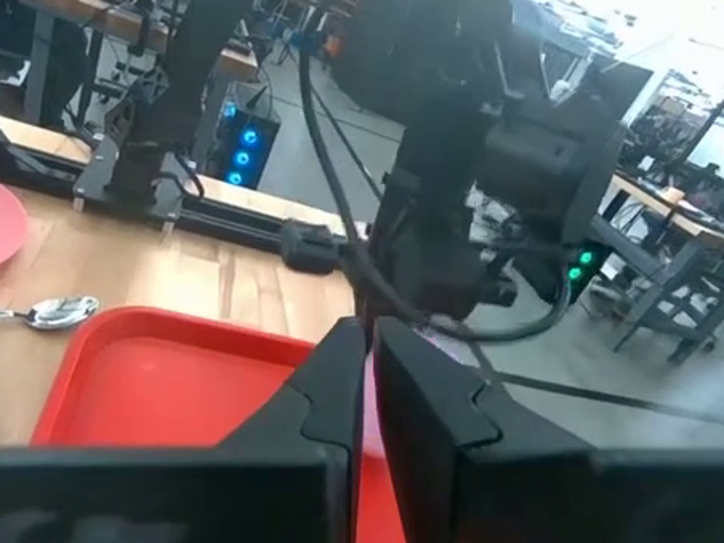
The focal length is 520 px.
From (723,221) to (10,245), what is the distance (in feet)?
12.240

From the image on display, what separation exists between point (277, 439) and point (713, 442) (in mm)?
3441

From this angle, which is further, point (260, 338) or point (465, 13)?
point (260, 338)

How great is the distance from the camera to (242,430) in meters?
0.062

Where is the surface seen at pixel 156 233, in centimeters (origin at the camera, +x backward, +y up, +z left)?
(-62.4, 4.8, 25.5)

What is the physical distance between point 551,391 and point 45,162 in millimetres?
2466

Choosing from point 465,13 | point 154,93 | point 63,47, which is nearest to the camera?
point 465,13

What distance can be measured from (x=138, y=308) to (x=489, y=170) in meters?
0.328

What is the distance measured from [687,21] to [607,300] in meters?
2.278

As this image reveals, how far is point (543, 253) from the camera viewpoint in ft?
1.065

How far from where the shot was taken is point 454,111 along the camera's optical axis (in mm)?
331

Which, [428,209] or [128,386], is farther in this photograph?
[128,386]

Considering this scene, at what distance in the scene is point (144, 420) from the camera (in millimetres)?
392

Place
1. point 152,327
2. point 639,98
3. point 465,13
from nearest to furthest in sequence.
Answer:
point 465,13, point 152,327, point 639,98

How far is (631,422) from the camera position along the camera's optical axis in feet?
8.717

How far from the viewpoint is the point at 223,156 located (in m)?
2.830

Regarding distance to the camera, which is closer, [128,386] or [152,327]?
[128,386]

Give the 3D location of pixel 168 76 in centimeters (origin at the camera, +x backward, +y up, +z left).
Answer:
(-54.3, 21.2, 20.9)

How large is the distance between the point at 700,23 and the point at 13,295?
5013 mm

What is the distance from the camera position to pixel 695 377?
3531 mm

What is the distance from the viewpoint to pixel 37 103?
1.761 m

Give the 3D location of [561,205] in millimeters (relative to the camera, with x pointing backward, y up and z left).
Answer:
(-305, 38, -113)

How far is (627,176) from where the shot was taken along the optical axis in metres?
3.440
